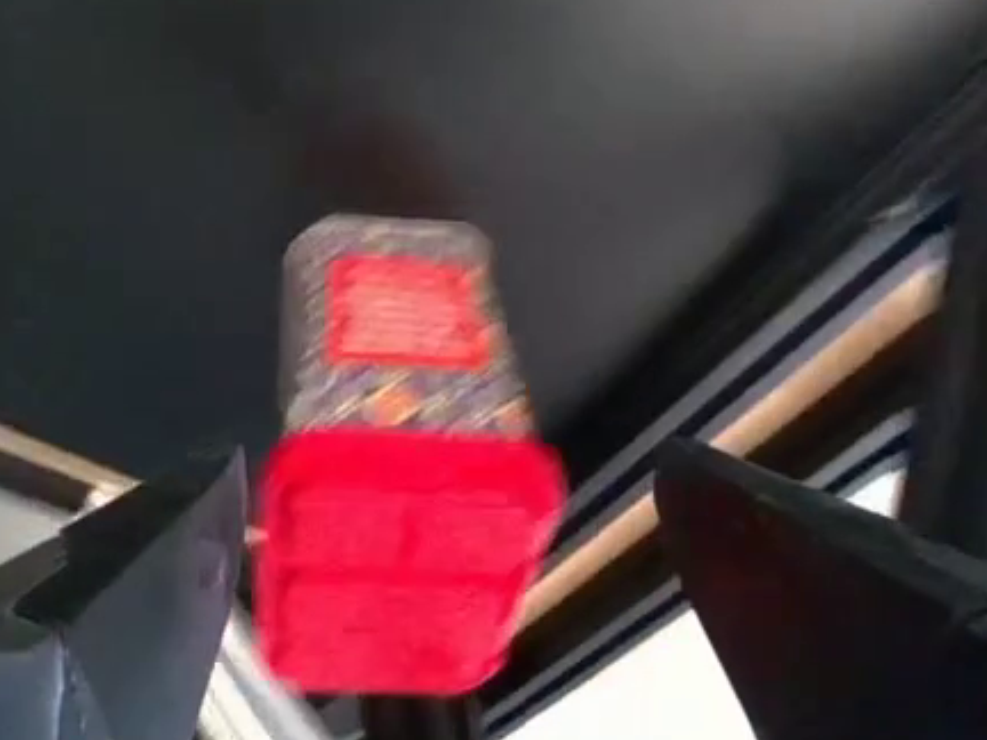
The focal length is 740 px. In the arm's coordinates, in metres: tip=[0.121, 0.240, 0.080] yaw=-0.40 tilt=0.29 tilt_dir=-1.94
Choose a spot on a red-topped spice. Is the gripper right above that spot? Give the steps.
Red-topped spice: pixel (384, 476)
Spot straight below the gripper: (452, 394)
Error right in the picture ≈ -0.011 m
Error up in the picture ≈ -0.008 m
Picture right, in the arm's axes = (cos(yaw), sin(yaw)) = (cos(-0.40), sin(-0.40)) = (0.921, -0.389)
Picture up, in the arm's axes = (-sin(yaw), cos(yaw)) = (0.389, 0.921)
Move = error right × picture right + error up × picture up = -0.011 × (0.921, -0.389) + (-0.008) × (0.389, 0.921) = (-0.013, -0.003) m
Goal = tip + move = (0.121, 0.240) + (-0.013, -0.003) = (0.108, 0.237) m
Distance to move = √((-0.013)² + (-0.003)²) = 0.013 m
Lined up (within 0.02 m)? 0.013 < 0.02, so yes
